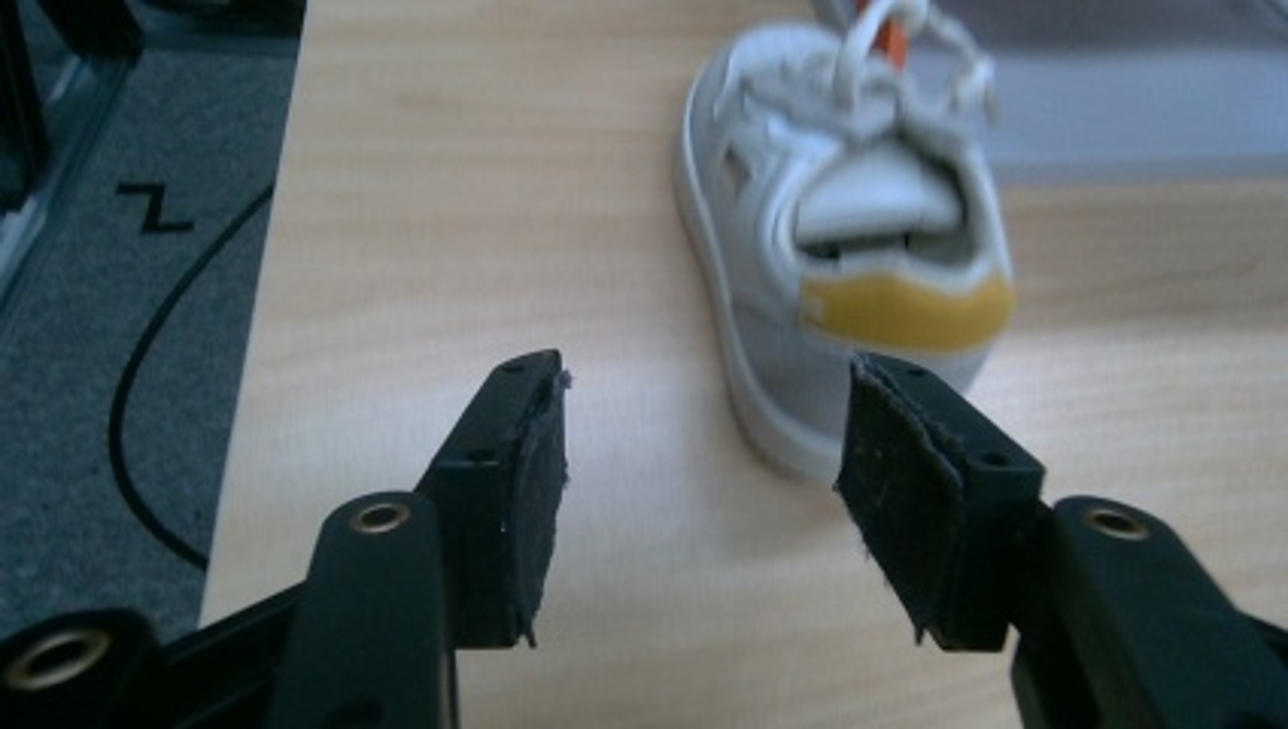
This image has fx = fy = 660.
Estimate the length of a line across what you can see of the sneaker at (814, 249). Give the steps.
Physical size ≈ 8.2 cm
Edge pixels: (704, 275), (997, 208)
Size in pixels = √((997 - 704)² + (275 - 208)²) = 301 px
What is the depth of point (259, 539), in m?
0.161
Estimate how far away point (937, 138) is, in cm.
15.7
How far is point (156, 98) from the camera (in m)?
1.097
